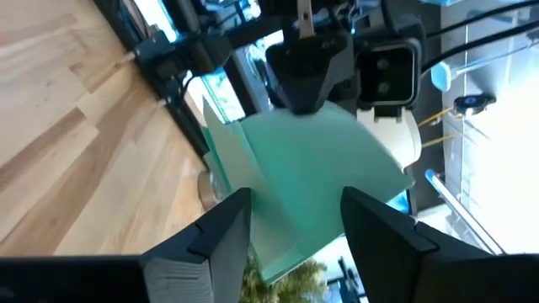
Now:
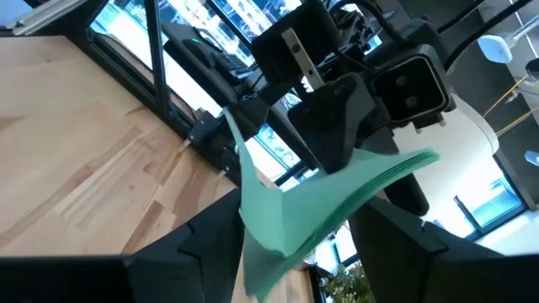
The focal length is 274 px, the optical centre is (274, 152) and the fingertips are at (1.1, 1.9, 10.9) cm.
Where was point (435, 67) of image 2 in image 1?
[417, 63]
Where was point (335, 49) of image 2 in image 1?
[332, 8]
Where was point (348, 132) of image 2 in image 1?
[324, 86]
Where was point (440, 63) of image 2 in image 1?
[420, 63]
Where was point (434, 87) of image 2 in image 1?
[409, 80]
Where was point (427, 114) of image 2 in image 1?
[391, 105]
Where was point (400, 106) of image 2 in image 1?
[371, 88]
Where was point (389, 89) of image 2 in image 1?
[367, 69]
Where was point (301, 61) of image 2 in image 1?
[300, 0]
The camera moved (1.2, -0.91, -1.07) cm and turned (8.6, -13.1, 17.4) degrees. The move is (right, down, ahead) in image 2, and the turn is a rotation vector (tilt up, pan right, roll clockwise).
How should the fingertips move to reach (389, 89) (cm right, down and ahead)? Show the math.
In image 1: (367, 69)
Lens distortion: small
With the camera's turn undone = (367, 69) rotated by (-8.6, 13.1, -17.4) degrees = (411, 71)
Parallax in x = 411 - 389 = 22 px
Pixels from centre = 411 - 274 = 137 px
Depth = (focal length × move right - pixels from centre × move ahead) / parallax = (274 × 1.2 - 137 × (-1.07)) / 22 = (328.8 - (-146.59)) / 22 = 475.39 / 22 = 21.6 cm
Right of the camera = (x - centre x) × depth / focal length = (389 - 274) × 21.6 / 274 = 9.1 cm
Down from the camera = (y - centre y) × depth / focal length = (89 - 152) × 21.6 / 274 = -5.0 cm
From the fingertips = (right, down, depth) - fingertips = (9.1, -5.0, 21.6) - (1.1, 1.9, 10.9) = (8.0, -6.9, 10.7) cm
Between the fingers? no
